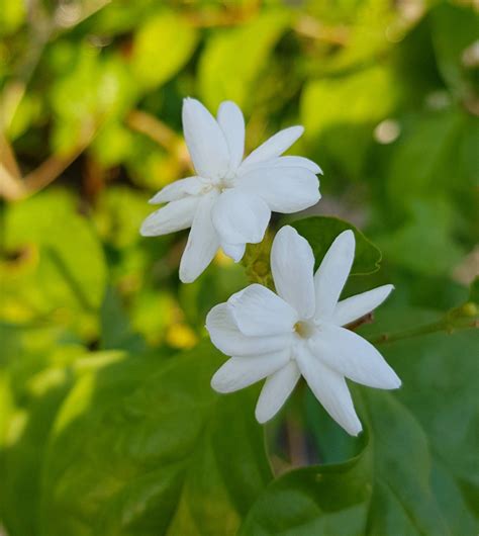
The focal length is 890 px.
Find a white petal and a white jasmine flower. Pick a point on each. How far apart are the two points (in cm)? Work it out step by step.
White petal: pixel (293, 270), depth ≈ 15.9 cm
White jasmine flower: pixel (301, 333), depth ≈ 16.5 cm
Gap across the image ≈ 1.2 cm
Depth gap = 16.5 - 15.9 = 0.6 cm
Straight-line distance = sqrt(gap across the image^2 + depth gap^2) = sqrt(1.2^2 + 0.6^2) = 1.3 cm
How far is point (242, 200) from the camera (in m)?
0.160
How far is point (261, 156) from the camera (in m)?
0.175
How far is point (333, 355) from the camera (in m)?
0.157
